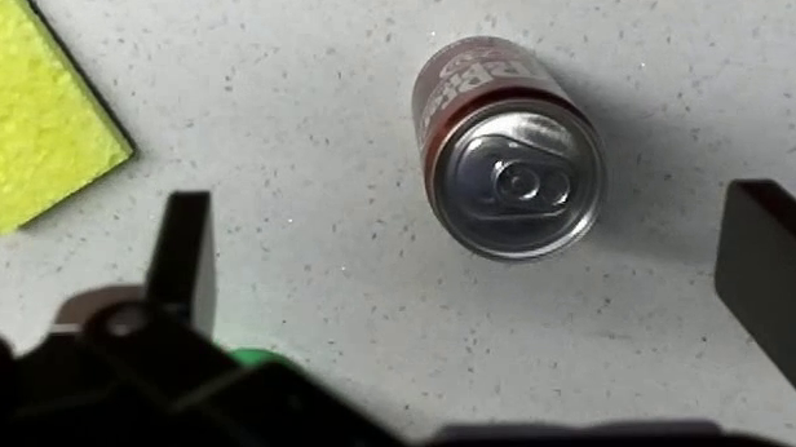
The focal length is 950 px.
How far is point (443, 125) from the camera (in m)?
0.299
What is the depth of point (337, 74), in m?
0.401
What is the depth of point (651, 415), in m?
0.426
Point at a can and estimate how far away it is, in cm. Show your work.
Pixel: (503, 131)
Edges: (421, 161), (596, 132)
Size in pixels = √((596 - 421)² + (161 - 132)²) = 177 px
Actual size ≈ 5.5 cm
Distance = focal length × actual size / size in pixels = 950 × 5.5 / 177 = 29.5 cm
